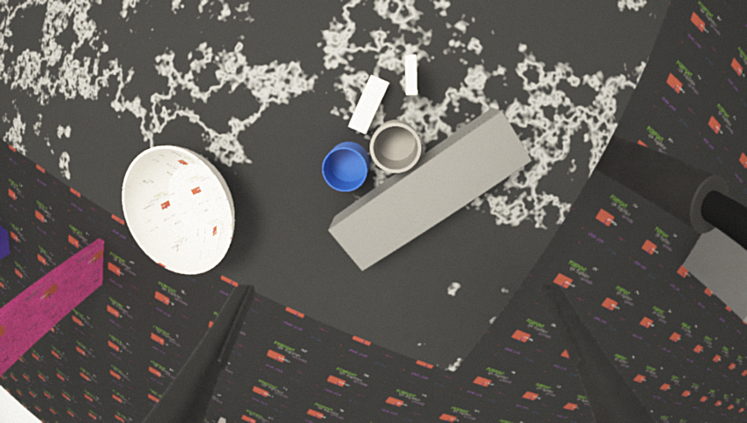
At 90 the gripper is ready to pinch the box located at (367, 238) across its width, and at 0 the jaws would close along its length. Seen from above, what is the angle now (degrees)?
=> about 36°
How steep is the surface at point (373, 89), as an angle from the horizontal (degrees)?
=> about 0°
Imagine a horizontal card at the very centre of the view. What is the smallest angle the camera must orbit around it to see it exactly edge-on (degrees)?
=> about 69°
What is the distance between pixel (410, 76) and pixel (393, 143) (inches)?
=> about 4 inches
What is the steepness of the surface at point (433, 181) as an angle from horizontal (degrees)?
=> about 0°
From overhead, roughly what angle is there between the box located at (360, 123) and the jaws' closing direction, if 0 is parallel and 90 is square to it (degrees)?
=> about 65°
